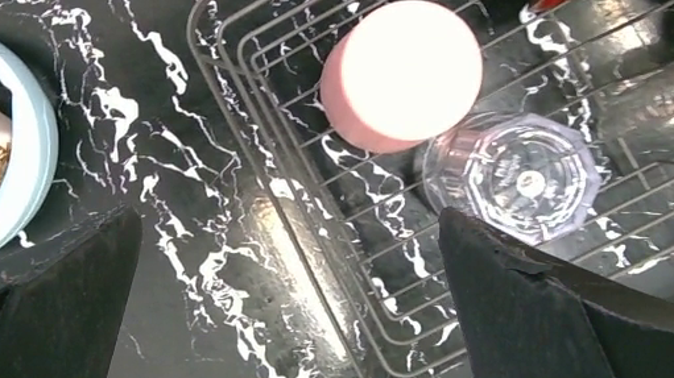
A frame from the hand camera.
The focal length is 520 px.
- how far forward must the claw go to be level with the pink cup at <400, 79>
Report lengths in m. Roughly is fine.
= 0.08
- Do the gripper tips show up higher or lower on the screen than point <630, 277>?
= higher
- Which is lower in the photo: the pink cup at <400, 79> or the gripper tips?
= the gripper tips
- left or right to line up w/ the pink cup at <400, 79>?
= right
